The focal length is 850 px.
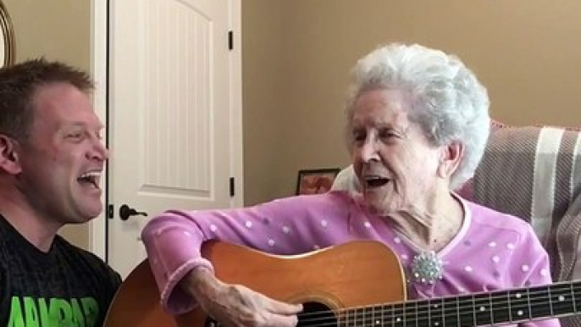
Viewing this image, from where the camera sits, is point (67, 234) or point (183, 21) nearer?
point (67, 234)

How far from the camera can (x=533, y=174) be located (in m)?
1.80

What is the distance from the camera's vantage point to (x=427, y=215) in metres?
1.55

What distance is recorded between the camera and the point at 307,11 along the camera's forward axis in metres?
4.43

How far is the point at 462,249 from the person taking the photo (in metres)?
1.51

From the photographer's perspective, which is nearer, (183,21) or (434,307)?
(434,307)

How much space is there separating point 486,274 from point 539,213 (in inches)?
13.8

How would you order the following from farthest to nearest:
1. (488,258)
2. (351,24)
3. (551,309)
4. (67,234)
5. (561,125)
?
1. (351,24)
2. (561,125)
3. (67,234)
4. (488,258)
5. (551,309)

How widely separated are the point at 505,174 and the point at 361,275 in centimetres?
56

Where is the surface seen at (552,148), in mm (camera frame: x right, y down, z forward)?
(555, -31, 1803)

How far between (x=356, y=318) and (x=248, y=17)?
10.2 ft

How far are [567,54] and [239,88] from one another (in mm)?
1536

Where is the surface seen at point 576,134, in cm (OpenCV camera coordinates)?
(61, -6, 183)

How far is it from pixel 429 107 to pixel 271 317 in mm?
491

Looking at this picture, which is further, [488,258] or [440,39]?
[440,39]

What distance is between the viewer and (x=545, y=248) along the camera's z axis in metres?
1.76

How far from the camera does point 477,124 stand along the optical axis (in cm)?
162

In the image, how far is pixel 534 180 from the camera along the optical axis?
1.79 m

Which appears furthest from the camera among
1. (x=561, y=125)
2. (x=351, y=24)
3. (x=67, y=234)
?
(x=351, y=24)

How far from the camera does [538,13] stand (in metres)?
3.68

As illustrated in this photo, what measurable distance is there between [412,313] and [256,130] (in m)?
3.05

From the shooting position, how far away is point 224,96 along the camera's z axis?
4.05 metres

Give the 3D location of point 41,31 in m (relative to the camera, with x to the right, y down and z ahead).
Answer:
(-0.89, -0.47, 3.03)
